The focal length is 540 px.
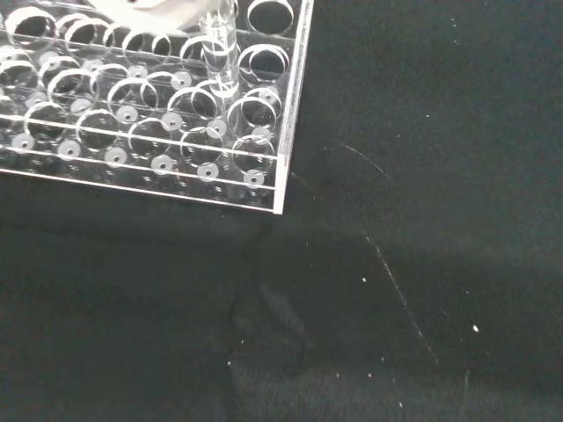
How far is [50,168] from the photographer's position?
0.901 feet

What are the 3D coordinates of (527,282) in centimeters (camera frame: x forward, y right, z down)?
(26.8, 12.0, 3.5)

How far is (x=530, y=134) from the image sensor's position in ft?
0.967

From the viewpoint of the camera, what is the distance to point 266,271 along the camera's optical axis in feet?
0.866

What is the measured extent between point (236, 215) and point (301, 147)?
52 mm

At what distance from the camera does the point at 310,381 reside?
0.815ft

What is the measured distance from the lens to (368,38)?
310mm

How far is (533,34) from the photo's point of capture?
1.037 ft

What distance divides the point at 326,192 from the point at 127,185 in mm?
102

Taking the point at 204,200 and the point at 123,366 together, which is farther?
the point at 204,200

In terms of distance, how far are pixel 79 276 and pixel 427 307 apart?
0.168 meters

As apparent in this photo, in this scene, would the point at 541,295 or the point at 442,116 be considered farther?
the point at 442,116

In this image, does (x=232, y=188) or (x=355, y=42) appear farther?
(x=355, y=42)

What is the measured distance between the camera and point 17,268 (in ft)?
0.847

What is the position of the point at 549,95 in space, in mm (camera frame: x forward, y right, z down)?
(303, 148, -65)

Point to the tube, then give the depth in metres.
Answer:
(220, 48), 0.234 metres

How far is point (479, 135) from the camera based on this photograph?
0.962 feet

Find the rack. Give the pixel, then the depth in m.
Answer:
(149, 105), 0.285 m

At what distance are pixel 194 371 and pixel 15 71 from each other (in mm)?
184
